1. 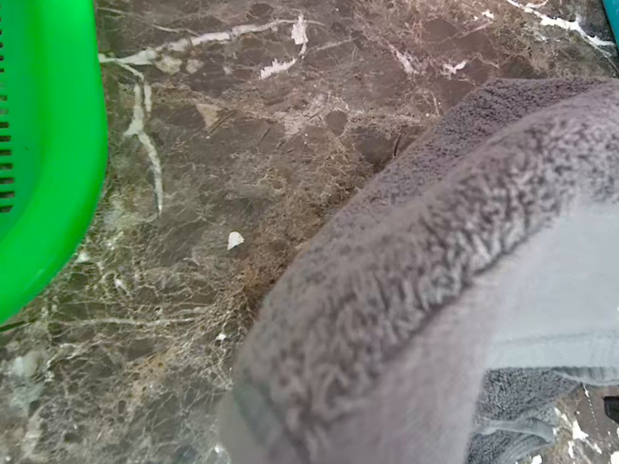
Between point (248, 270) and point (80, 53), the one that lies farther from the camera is point (248, 270).
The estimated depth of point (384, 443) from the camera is 3.1 inches.
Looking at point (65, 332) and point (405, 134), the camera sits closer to point (65, 332).
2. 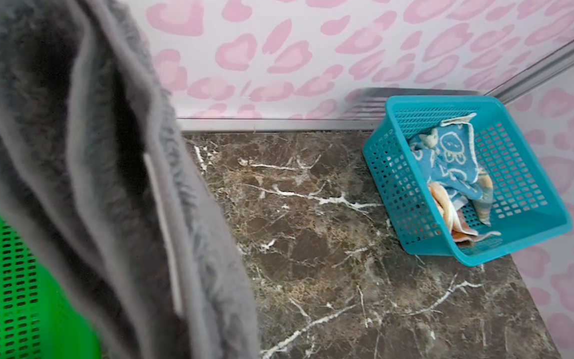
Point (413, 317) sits 23.1 inches from the camera.
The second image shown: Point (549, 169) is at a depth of 31.7 inches.
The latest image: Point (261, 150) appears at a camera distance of 21.8 inches.
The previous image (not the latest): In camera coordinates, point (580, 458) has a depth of 12.3 inches.
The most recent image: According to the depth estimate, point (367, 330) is 20.9 inches from the camera.
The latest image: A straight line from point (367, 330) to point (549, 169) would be 20.9 inches long.
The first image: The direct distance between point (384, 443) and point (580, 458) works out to 13.1 inches.
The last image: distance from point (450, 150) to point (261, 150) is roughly 15.4 inches
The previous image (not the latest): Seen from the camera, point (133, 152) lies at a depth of 9.3 inches.
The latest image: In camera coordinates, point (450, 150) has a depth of 28.9 inches.
